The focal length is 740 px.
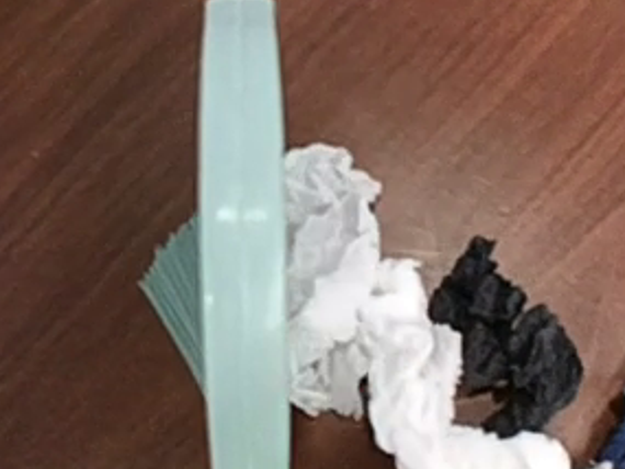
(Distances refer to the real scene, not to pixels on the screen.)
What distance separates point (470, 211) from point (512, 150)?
0.067 feet

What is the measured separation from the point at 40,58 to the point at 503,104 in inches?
5.41

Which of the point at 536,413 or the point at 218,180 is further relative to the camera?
the point at 536,413

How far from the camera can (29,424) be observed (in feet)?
0.613

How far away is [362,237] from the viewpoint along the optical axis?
0.583 ft

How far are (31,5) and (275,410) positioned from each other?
0.182 meters

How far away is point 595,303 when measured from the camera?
18.0 centimetres

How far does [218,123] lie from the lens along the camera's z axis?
88mm

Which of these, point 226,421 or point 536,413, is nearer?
point 226,421

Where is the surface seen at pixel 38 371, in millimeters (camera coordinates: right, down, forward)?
(-74, 38, 190)

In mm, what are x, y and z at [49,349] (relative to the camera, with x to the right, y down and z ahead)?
(-71, 32, 191)

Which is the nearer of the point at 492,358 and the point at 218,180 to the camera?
the point at 218,180

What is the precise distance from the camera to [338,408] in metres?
0.174

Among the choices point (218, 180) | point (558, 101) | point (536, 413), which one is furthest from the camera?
point (558, 101)

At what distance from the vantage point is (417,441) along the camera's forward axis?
163mm

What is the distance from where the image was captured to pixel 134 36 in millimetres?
209

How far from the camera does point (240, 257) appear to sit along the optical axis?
0.083m

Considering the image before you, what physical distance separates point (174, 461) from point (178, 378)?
0.071 feet

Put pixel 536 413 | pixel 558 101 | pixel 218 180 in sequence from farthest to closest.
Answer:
1. pixel 558 101
2. pixel 536 413
3. pixel 218 180

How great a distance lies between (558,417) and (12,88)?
18.1 centimetres

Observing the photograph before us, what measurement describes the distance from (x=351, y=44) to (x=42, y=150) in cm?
9.4

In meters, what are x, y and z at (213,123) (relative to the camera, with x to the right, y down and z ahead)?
(-0.012, -0.013, 0.088)

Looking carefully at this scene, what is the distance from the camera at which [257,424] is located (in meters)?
0.085
